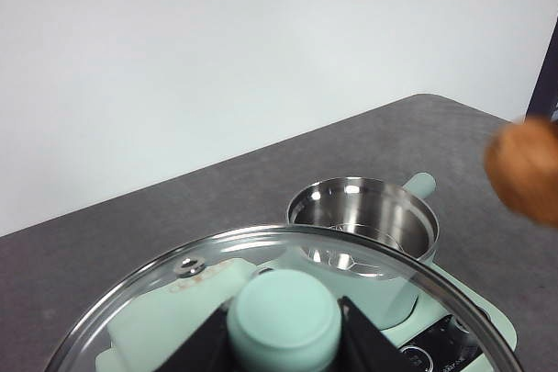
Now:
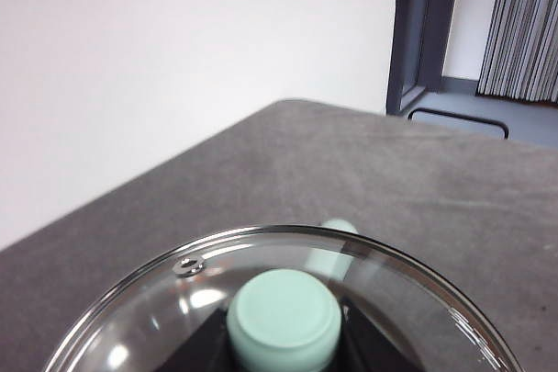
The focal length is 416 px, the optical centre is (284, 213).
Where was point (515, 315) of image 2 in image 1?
[539, 266]
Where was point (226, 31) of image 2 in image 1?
[388, 37]
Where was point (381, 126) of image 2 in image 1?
[498, 127]
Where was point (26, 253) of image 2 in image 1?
[236, 165]
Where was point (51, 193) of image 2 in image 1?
[254, 133]
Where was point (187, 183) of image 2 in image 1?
[335, 143]
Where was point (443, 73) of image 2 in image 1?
out of view
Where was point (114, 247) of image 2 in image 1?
[285, 172]
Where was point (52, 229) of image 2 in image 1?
[250, 155]
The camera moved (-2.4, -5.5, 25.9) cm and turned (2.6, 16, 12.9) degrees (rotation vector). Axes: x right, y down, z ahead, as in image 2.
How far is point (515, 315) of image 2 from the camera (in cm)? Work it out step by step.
Same point in image 1: (539, 266)
Lens distortion: small
Without the rotation = (539, 266) rotated by (-2.6, -16, -12.9) degrees = (407, 238)
Disparity in x = 407 − 515 = -108 px
Pixels from centre = 407 − 284 = 123 px
Depth = (focal length × move right − pixels from centre × move ahead) / disparity = (416 × (-2.4) − 123 × 25.9) / (-108) = (-998.4 − 3185.7) / (-108) = -4184.1 / (-108) = 38.7 cm
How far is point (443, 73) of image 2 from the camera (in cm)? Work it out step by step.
Same point in image 1: out of view, so can't triangulate
Estimated depth ≈ 321.9 cm
